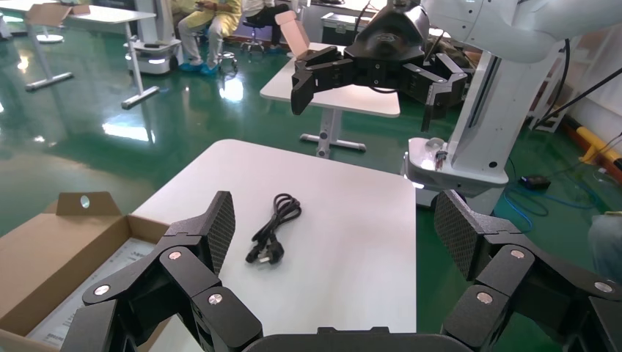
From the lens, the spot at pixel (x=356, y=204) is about 0.79 metres away.
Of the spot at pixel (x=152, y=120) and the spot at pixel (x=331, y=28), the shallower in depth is the spot at pixel (x=152, y=120).
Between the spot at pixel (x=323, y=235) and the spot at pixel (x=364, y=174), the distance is 0.28 metres.
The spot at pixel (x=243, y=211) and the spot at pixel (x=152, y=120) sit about 2.40 metres from each other.
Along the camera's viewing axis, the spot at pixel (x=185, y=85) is 3.46 metres out.
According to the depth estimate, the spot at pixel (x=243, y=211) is 0.74 metres from the camera.
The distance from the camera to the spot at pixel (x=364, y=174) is 0.91 metres.
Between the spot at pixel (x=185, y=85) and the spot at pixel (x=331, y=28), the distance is 1.84 metres.
